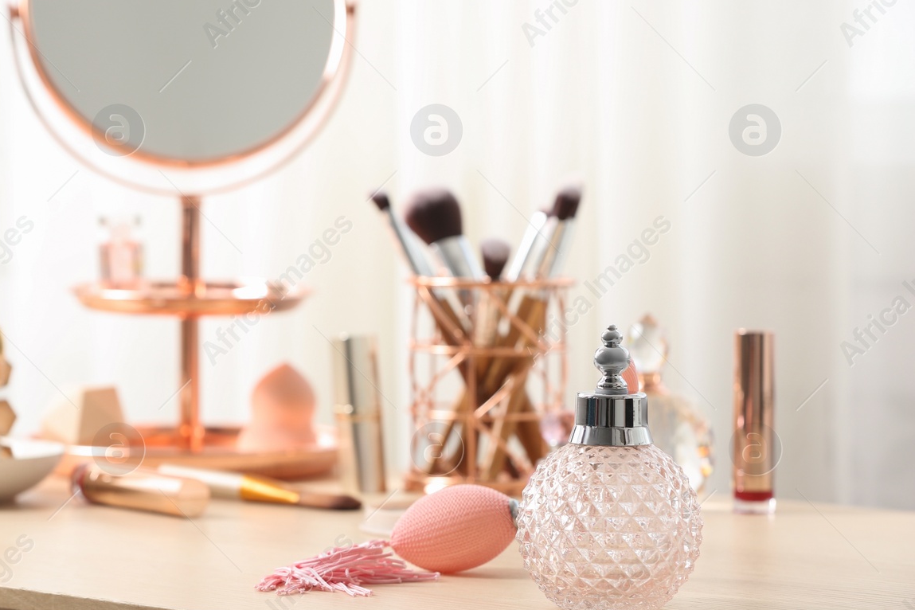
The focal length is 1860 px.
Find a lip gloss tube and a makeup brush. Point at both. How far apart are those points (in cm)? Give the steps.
Lip gloss tube: at (753, 422), depth ≈ 94.7 cm
Makeup brush: at (260, 490), depth ≈ 96.3 cm
Offset across the image ≈ 25.3 cm
Depth offset = 96.3 − 94.7 = 1.6 cm
Distance = √(offset across the image² + depth offset²) = √(25.3² + 1.6²) = 25.4 cm
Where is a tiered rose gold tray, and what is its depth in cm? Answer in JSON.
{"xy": [190, 425], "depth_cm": 110.3}
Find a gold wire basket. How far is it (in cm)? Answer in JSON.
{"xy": [485, 381], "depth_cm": 98.0}
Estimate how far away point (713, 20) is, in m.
1.131
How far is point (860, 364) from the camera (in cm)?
110.2
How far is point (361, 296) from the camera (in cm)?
128.4
